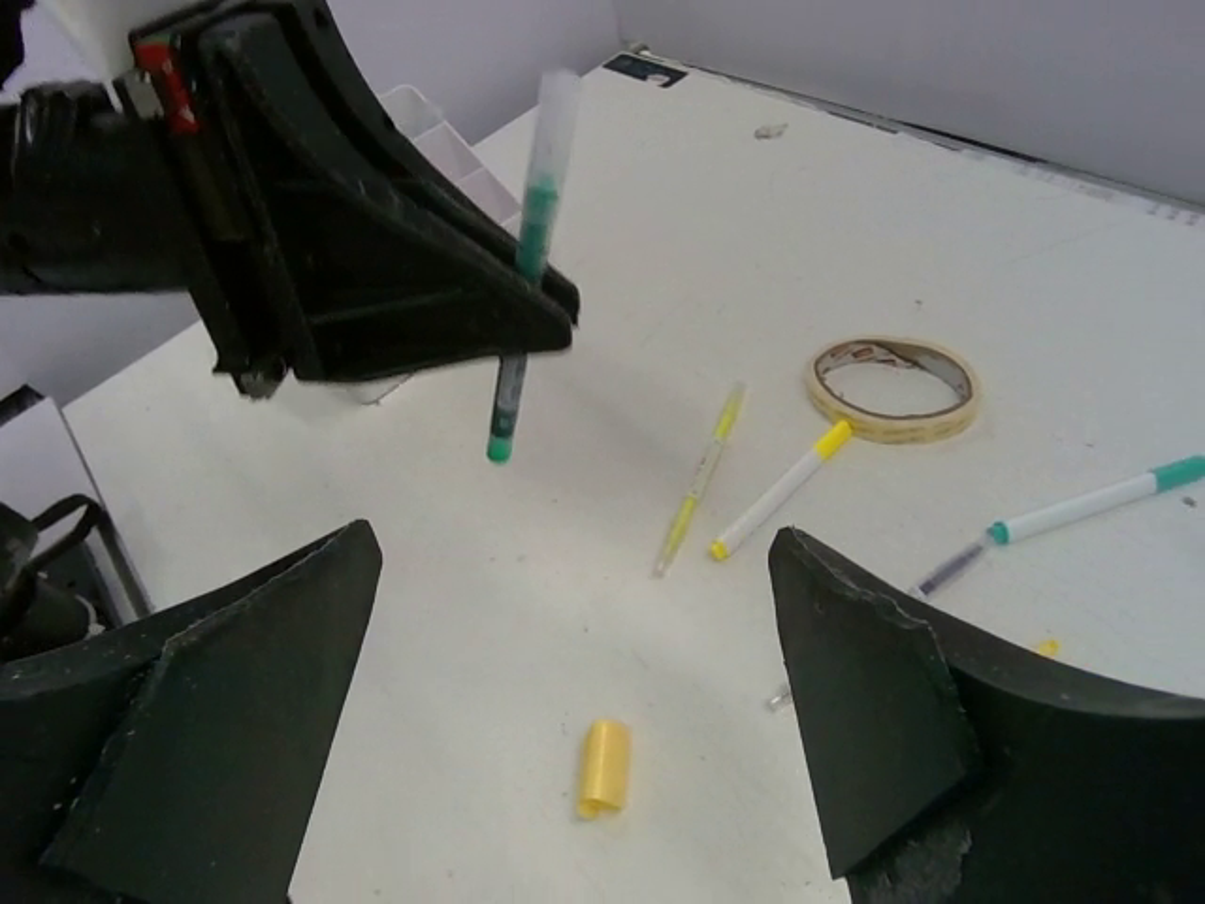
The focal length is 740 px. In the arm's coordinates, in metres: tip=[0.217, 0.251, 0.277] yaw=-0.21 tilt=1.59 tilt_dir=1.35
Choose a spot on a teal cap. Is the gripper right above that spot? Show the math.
Teal cap: pixel (1170, 481)
Going straight down, the gripper lands at: (704, 847)
Error right in the image ≈ 0.269 m
Error up in the image ≈ 0.166 m
Image right, in the arm's axes = (cos(yaw), sin(yaw)) = (cos(-0.21), sin(-0.21)) = (0.978, -0.208)
Image up, in the arm's axes = (-sin(yaw), cos(yaw)) = (0.208, 0.978)
Move = error right * image right + error up * image up = 0.269 * (0.978, -0.208) + 0.166 * (0.208, 0.978) = (0.298, 0.106) m
Goal = tip + move = (0.217, 0.251) + (0.298, 0.106) = (0.515, 0.357) m
Length of the move = sqrt(0.298^2 + 0.106^2) = 0.316 m
Lined up (within 0.02 m)? 0.316 >= 0.02, so no
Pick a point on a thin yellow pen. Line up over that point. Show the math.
Thin yellow pen: pixel (680, 526)
Going straight down, the gripper lands at: (704, 847)
Error right in the image ≈ 0.002 m
Error up in the image ≈ 0.175 m
Image right, in the arm's axes = (cos(yaw), sin(yaw)) = (cos(-0.21), sin(-0.21)) = (0.978, -0.208)
Image up, in the arm's axes = (-sin(yaw), cos(yaw)) = (0.208, 0.978)
Move = error right * image right + error up * image up = 0.002 * (0.978, -0.208) + 0.175 * (0.208, 0.978) = (0.038, 0.171) m
Goal = tip + move = (0.217, 0.251) + (0.038, 0.171) = (0.255, 0.422) m
Length of the move = sqrt(0.038^2 + 0.171^2) = 0.175 m
Lined up already (within 0.02 m)? 0.175 >= 0.02, so no
